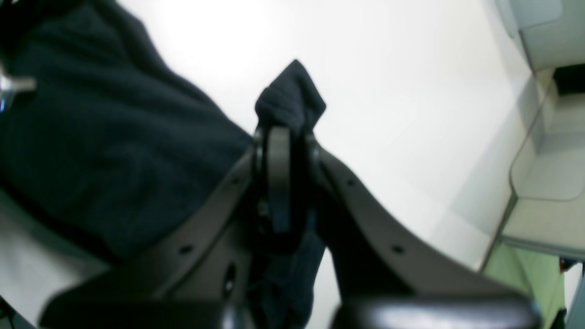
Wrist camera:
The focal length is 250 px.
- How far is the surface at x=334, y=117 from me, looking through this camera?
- 271mm
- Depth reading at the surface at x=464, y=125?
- 411mm
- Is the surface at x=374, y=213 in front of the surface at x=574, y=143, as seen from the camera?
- yep
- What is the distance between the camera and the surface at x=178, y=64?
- 193mm
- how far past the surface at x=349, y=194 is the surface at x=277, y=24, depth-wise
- 158mm
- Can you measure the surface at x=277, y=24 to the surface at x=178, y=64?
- 101mm
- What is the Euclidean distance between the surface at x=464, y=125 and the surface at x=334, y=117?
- 276mm
